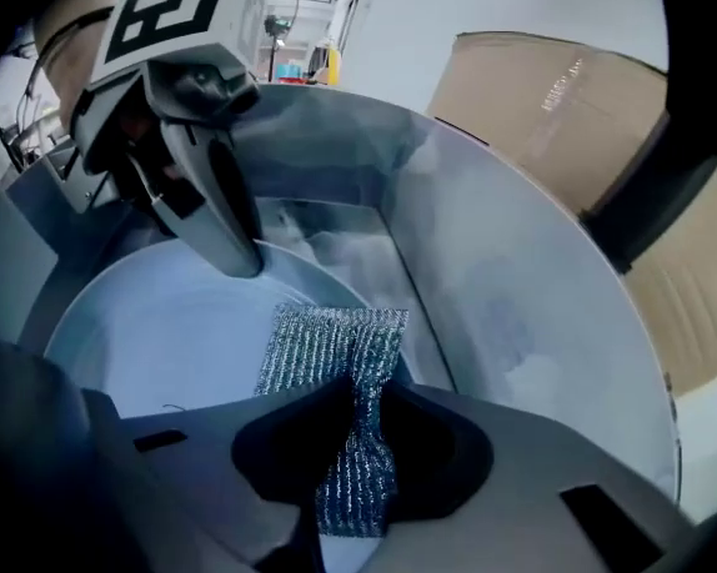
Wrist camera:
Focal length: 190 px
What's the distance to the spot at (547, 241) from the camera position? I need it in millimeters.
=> 62 millimeters.
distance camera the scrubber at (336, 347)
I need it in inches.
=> 4.5 inches.
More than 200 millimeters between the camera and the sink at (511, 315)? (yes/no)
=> No.
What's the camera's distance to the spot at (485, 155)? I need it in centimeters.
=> 8.6 centimeters.
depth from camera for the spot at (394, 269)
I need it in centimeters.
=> 18.9 centimeters.
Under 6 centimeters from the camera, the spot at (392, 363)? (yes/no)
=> No.
